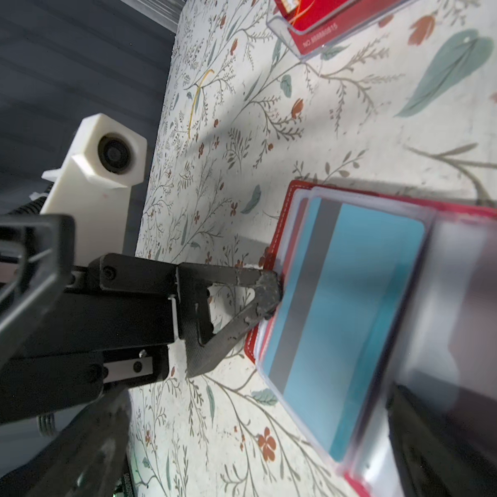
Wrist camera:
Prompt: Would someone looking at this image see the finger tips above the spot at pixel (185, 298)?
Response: no

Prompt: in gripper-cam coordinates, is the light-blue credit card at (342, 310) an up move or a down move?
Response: up

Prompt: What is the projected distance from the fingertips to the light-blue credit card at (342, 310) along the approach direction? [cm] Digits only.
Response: 2.6

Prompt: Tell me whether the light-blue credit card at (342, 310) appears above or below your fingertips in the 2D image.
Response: above

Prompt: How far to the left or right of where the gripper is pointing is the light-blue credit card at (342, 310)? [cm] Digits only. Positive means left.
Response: -3.4

